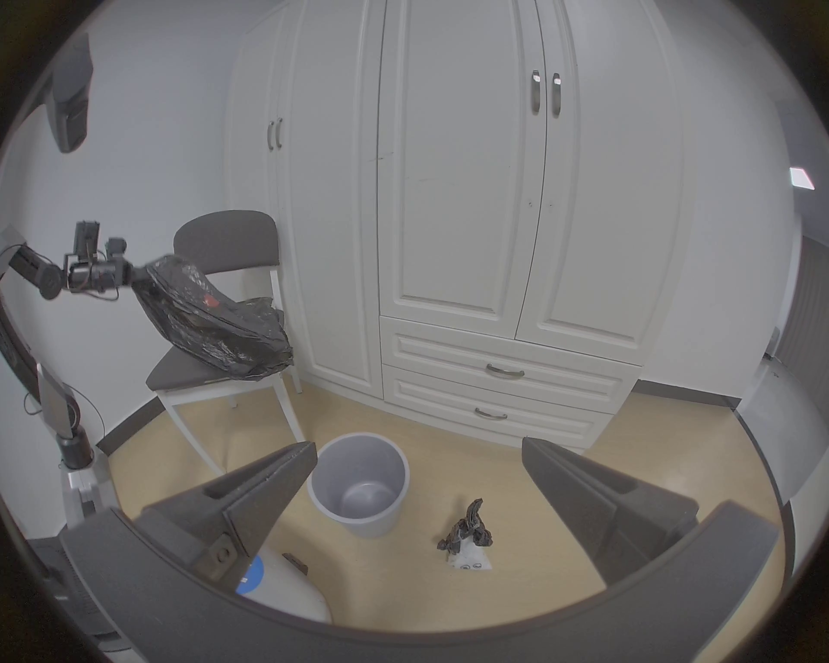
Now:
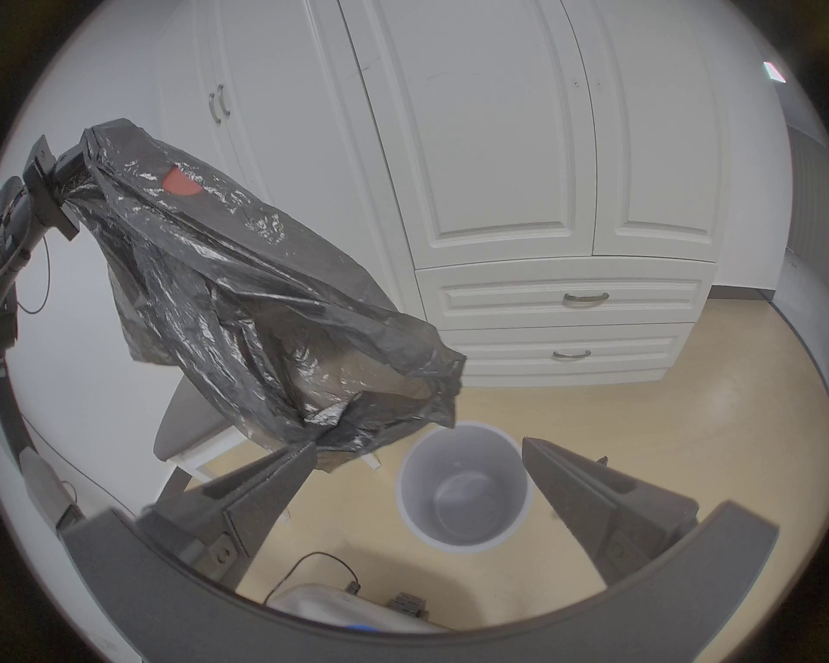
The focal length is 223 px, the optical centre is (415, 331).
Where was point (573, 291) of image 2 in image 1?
[494, 363]
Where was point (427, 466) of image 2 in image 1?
[343, 463]
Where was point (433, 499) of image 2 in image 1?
[342, 496]
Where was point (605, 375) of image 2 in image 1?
[522, 440]
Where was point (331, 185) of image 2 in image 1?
[337, 236]
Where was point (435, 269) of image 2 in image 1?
[394, 319]
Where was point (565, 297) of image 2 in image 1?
[487, 366]
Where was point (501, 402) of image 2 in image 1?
[427, 439]
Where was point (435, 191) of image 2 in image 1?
[404, 264]
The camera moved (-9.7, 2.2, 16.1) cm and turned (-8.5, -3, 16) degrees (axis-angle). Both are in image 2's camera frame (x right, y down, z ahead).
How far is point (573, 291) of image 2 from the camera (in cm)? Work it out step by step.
Same point in image 1: (494, 363)
Lens distortion: too large to triangulate
Estimated depth ≈ 44.1 cm
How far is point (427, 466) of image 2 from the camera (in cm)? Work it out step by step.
Same point in image 1: (343, 463)
Lens distortion: too large to triangulate
Estimated depth ≈ 42.9 cm
